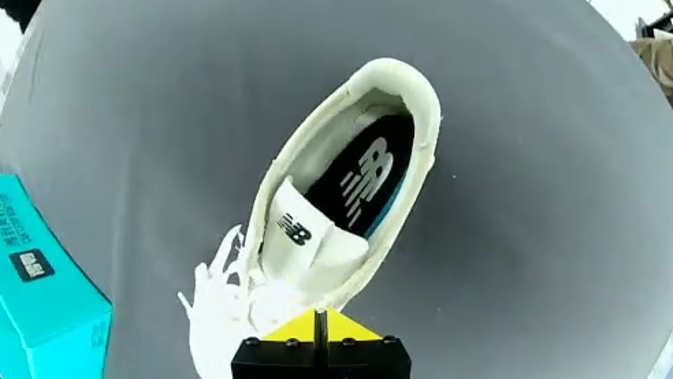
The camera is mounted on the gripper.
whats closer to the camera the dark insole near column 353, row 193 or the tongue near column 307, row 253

It looks like the tongue is nearer.

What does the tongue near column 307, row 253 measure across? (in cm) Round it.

Roughly 5 cm.

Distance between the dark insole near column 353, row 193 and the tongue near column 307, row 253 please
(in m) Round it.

Estimated: 0.07 m.

